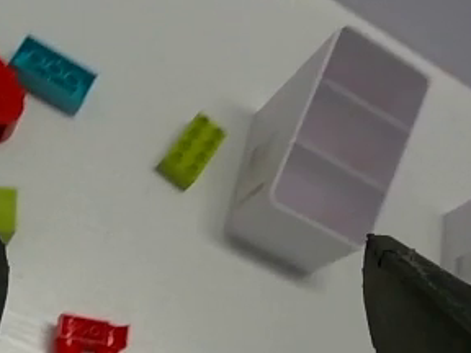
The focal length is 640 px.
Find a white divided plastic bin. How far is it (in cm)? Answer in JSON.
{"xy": [327, 138], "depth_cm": 55.1}
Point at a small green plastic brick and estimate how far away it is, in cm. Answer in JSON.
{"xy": [201, 138], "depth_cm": 54.4}
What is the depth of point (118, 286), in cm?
47.1
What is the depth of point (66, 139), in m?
0.504
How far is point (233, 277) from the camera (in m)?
0.522
